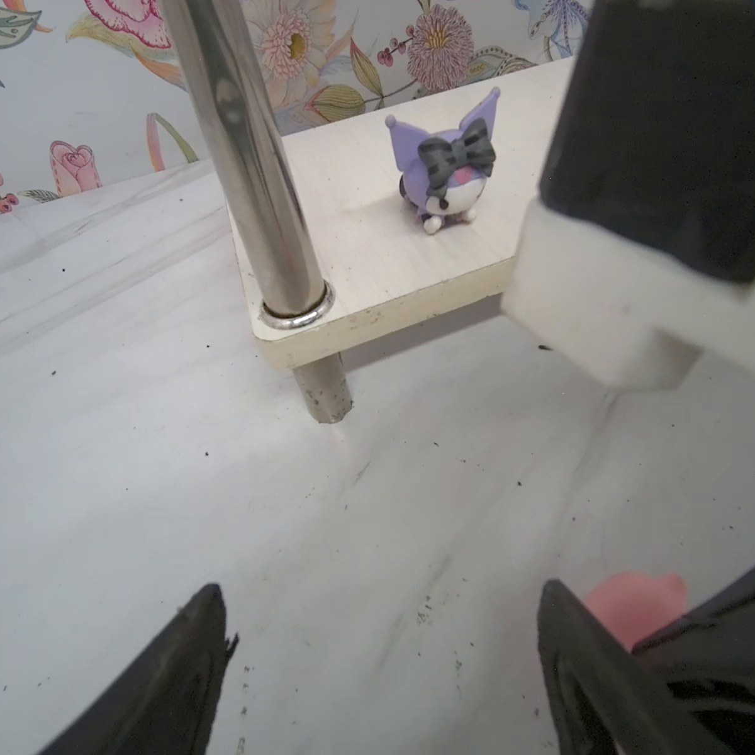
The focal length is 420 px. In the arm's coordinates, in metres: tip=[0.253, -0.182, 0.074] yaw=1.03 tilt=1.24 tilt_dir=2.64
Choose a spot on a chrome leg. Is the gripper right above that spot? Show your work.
Chrome leg: at (257, 164)
Spot straight below the gripper: (403, 678)
Offset right in the image ≈ -0.030 m
Offset up in the image ≈ 0.103 m
Image right, in the arm's axes = (cos(yaw), sin(yaw)) = (cos(1.03), sin(1.03)) = (0.515, 0.857)
Image up, in the arm's axes = (-sin(yaw), cos(yaw)) = (-0.857, 0.515)
Move = offset right * image right + offset up * image up = -0.030 * (0.515, 0.857) + 0.103 * (-0.857, 0.515) = (-0.104, 0.027) m
Target = tip + move = (0.253, -0.182) + (-0.104, 0.027) = (0.149, -0.155) m
Distance to move = sqrt((-0.104)^2 + 0.027^2) = 0.107 m
Lined up (within 0.02 m)? 0.107 >= 0.02, so no
